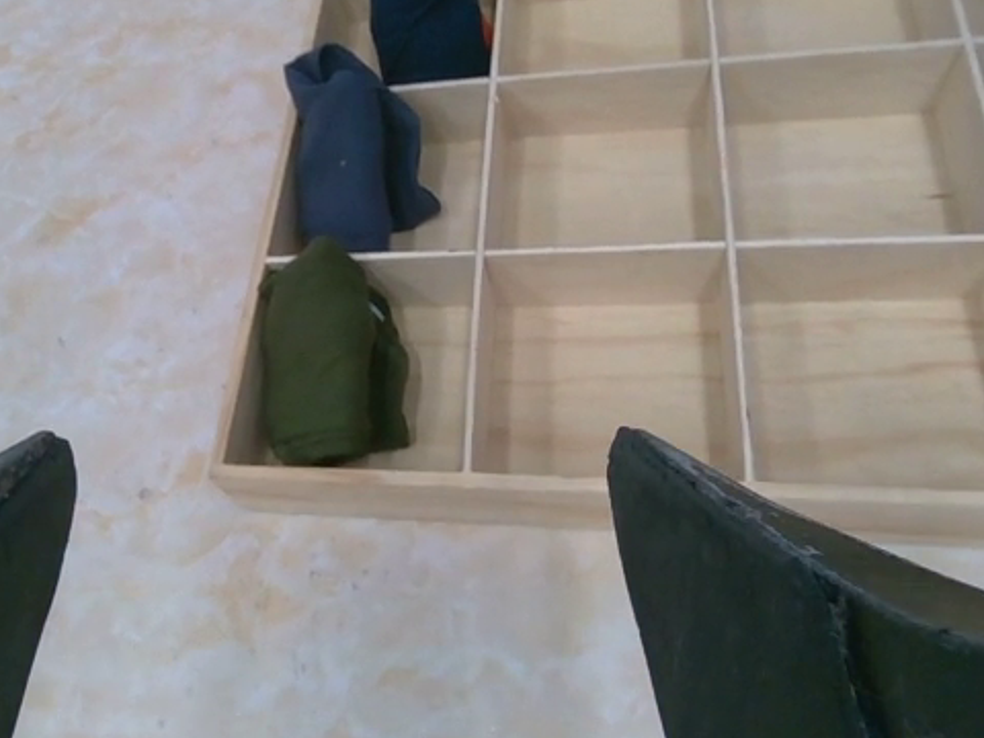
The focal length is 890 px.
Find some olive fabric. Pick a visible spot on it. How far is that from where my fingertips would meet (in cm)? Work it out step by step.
Where the fingertips would meet: at (342, 446), depth ~ 14.9 cm
Olive fabric: at (331, 339), depth ~ 40.2 cm
Forward = object depth - fingertip depth = 40.2 - 14.9 = 25.3 cm
Right of the fingertips ~ -1.2 cm
Down from the fingertips ~ -1.3 cm
Distance = sqrt(forward**2 + right**2 + down**2) = sqrt(25.3**2 + (-1.2)**2 + (-1.3)**2) = 25.4 cm
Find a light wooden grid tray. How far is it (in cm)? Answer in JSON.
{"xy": [827, 169], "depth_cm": 43.9}
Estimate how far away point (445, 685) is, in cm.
37.0
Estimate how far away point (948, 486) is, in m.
0.354
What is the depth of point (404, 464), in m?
0.421
